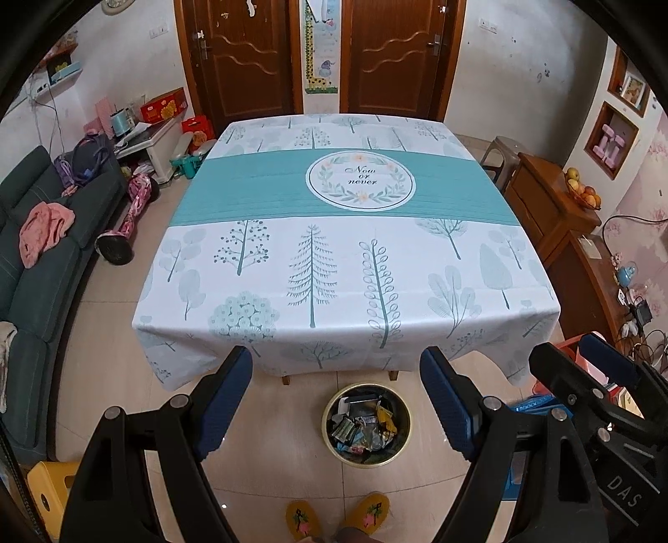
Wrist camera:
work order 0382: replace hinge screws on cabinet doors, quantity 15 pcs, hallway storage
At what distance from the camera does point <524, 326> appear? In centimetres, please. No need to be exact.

Estimated at 32 cm.

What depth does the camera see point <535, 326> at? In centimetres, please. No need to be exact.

It's about 33 cm away.

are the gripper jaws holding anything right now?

no, the jaws are open and empty.

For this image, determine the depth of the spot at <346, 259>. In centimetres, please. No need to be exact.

Close to 34 cm.

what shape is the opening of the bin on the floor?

round

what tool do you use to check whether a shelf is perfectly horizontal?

a spirit level

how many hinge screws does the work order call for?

it calls for 15 pcs.

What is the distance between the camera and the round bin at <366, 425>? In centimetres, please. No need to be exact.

The depth is 66 cm.

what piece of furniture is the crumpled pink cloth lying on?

the dark green sofa

